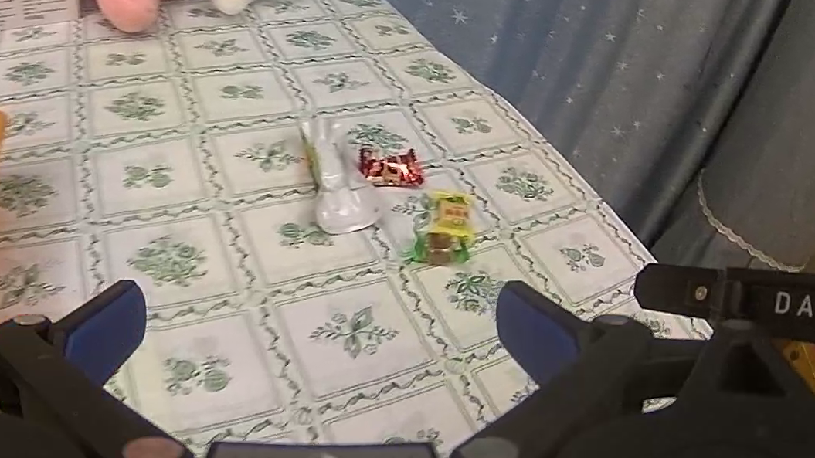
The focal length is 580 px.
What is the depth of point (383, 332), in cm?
35.4
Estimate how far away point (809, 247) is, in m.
0.899
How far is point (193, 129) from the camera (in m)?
0.480
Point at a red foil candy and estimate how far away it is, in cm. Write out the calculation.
Location: (395, 170)
Edges: (358, 165), (421, 169)
Size in the image = √((421 - 358)² + (169 - 165)²) = 63 px
Real size ≈ 5.2 cm
Distance = focal length · real size / size in the image = 580 · 5.2 / 63 = 47.9 cm
